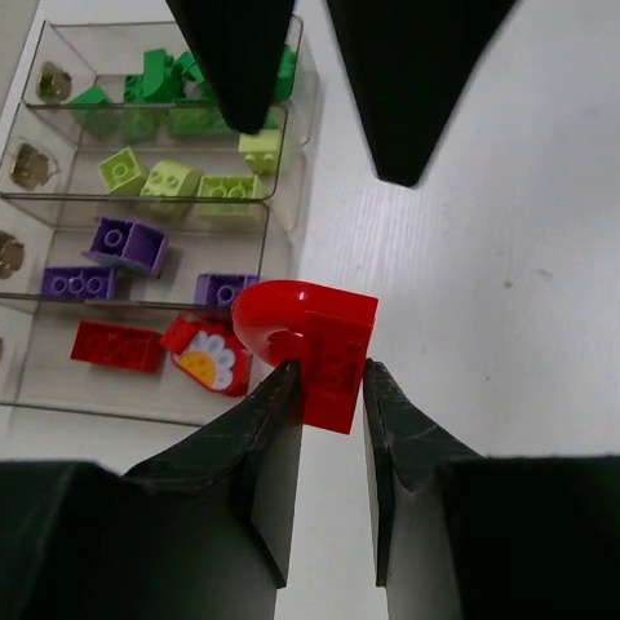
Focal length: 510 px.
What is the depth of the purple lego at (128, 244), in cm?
38.8
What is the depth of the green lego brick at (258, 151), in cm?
40.8
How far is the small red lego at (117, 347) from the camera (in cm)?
39.1
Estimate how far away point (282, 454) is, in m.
0.114
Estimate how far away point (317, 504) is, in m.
0.354
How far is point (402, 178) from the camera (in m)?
0.113
